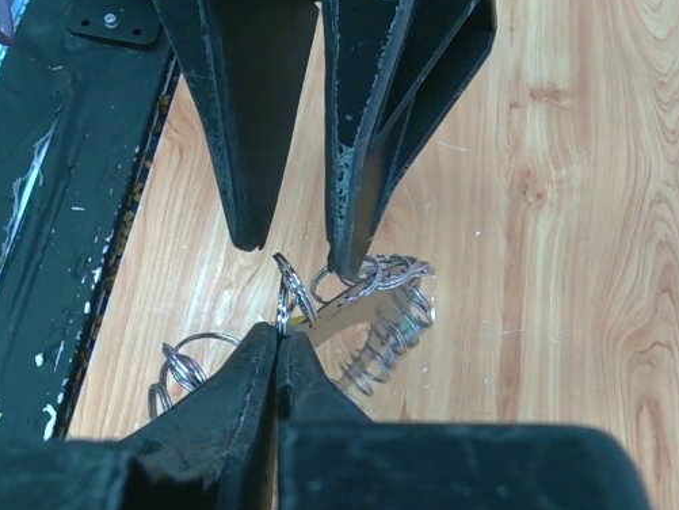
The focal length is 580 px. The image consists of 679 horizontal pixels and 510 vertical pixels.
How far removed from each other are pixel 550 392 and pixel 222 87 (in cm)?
32.4

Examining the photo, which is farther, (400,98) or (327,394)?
(400,98)

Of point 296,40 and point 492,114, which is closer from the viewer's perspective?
point 296,40

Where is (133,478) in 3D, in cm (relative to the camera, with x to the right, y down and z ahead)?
(-1.4, 1.5, 3.8)

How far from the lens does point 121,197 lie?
1.298 feet

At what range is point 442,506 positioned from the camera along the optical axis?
0.031 metres

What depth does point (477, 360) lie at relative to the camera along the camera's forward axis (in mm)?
385

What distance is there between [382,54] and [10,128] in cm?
37.6

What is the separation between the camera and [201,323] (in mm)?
371

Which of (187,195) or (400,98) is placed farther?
(187,195)

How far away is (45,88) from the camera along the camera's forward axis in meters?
0.417

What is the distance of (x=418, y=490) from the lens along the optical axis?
32mm

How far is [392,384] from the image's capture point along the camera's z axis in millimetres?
373

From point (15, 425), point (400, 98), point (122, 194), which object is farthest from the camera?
point (122, 194)

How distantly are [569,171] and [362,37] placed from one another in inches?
14.58

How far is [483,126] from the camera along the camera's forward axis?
1.488 ft

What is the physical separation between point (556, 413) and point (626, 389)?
0.172 ft

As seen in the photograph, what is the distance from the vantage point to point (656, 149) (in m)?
0.465

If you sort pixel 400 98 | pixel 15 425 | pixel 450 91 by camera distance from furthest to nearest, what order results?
pixel 15 425 → pixel 450 91 → pixel 400 98

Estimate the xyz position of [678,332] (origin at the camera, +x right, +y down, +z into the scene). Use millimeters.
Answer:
(232, 54, 410)

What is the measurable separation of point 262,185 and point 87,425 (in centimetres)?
25.2

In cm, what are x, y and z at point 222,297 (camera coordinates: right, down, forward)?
(-7.7, 2.8, 37.9)

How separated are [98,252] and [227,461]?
1.136ft
